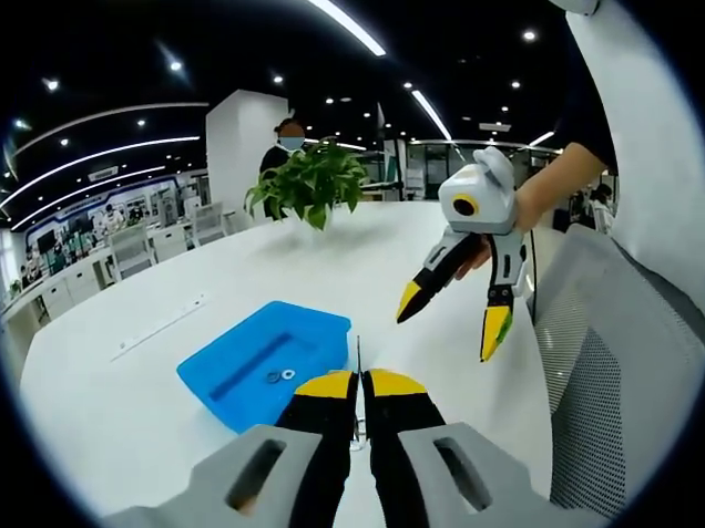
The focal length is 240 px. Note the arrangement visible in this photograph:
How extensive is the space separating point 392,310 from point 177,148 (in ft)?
19.147

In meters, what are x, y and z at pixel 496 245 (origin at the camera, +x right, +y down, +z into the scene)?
(0.145, -0.019, 0.205)

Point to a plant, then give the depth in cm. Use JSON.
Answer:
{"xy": [310, 185], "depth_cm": 58.1}

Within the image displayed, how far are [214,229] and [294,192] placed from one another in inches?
95.46

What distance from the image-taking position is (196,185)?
15.220ft

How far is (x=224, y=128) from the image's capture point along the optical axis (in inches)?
105.23

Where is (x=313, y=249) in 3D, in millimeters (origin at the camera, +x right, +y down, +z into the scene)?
(-120, -44, 707)

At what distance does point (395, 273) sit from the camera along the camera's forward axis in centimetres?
48.9

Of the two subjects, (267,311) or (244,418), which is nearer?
(244,418)

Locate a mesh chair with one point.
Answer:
(621, 409)

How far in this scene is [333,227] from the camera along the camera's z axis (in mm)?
990

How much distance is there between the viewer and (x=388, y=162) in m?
1.955

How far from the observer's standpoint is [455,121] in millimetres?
4412

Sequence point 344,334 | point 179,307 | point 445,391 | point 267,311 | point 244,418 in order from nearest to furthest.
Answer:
point 244,418 → point 445,391 → point 344,334 → point 267,311 → point 179,307

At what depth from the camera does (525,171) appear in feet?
13.880

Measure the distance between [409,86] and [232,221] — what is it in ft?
11.973

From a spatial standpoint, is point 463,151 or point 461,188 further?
point 463,151

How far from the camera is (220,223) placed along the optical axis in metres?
2.584

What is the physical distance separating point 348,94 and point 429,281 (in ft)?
14.591
